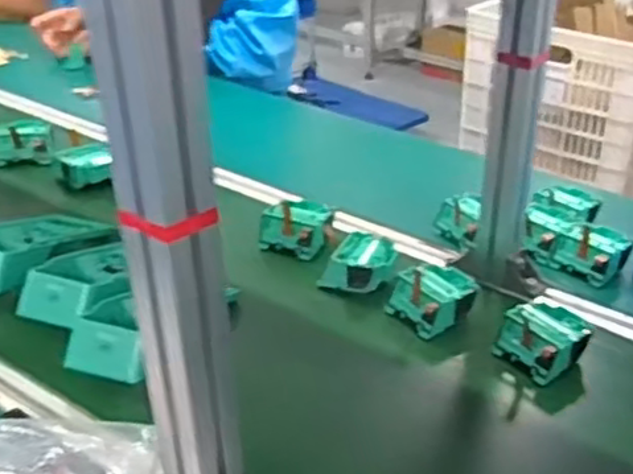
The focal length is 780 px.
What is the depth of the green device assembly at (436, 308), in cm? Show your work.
Edge pixels: (462, 272), (415, 334)
True span ≈ 8.4 cm
Apparent span = √((462 - 415)² + (334 - 272)²) = 78 px
Depth = focal length × true span / apparent span = 780 × 8.4 / 78 = 84.0 cm
